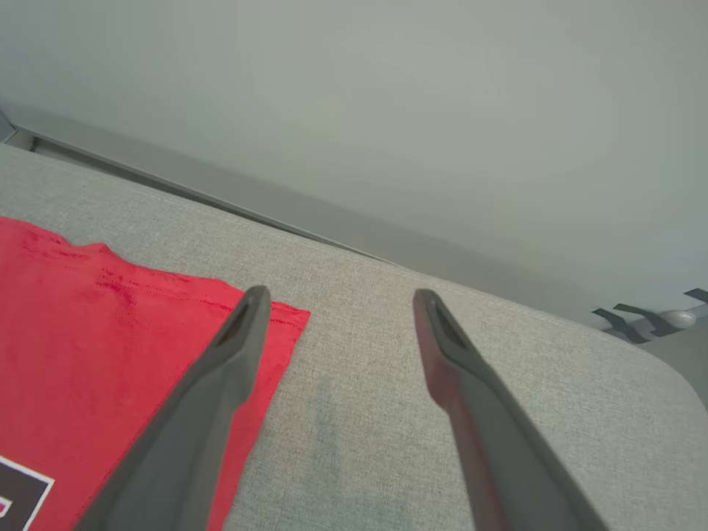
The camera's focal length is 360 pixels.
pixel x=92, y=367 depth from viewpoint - 9.0 inches
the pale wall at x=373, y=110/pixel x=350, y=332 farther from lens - The pale wall at x=373, y=110
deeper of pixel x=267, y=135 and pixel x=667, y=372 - Pixel x=267, y=135
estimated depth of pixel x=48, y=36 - 15.7 inches
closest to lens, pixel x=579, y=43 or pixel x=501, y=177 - Pixel x=579, y=43
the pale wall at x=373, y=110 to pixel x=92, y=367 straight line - 12.9 inches
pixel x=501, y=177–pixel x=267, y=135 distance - 10.8 inches
